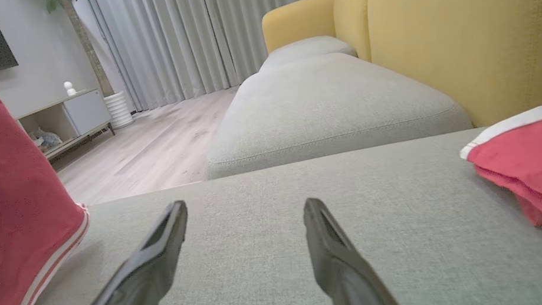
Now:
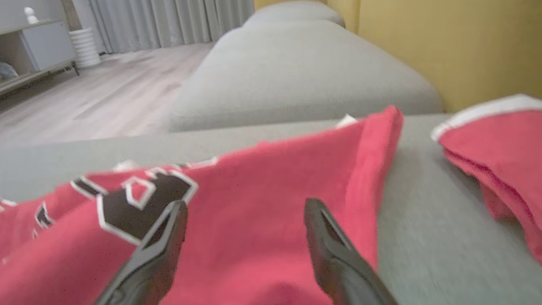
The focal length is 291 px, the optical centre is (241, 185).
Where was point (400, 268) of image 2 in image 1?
[450, 283]
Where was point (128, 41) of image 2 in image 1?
[155, 98]
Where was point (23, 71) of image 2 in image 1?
[67, 137]
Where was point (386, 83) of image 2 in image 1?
[408, 106]
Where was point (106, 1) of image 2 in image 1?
[133, 66]
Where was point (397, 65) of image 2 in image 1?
[415, 86]
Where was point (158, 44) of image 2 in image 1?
[183, 97]
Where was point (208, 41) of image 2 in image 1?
[227, 87]
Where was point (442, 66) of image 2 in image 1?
[461, 82]
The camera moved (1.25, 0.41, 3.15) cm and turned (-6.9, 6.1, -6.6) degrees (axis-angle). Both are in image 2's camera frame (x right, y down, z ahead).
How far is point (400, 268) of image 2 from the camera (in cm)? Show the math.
Match in image 1: (450, 283)
Lens distortion: small
With the camera's turn undone = (450, 283) rotated by (6.9, -6.1, 6.6) degrees = (391, 260)
Parallax in x = 391 - 400 = -9 px, too small to triangulate
Depth ≈ 17.6 cm
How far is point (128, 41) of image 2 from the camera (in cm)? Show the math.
Match in image 1: (155, 98)
Lens distortion: small
With the camera's turn undone = (155, 98) rotated by (6.9, -6.1, 6.6) degrees = (129, 42)
Parallax in x = 129 - 128 = 1 px, too small to triangulate
Depth ≈ 351.3 cm
